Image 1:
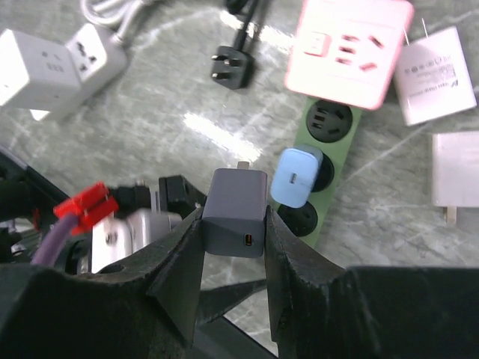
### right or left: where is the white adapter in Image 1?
right

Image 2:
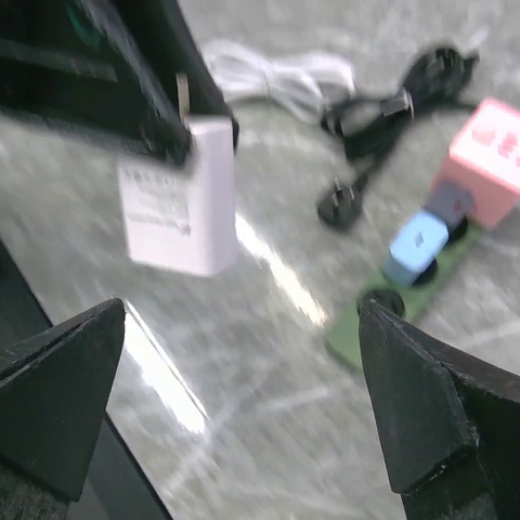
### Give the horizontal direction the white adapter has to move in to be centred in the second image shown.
right

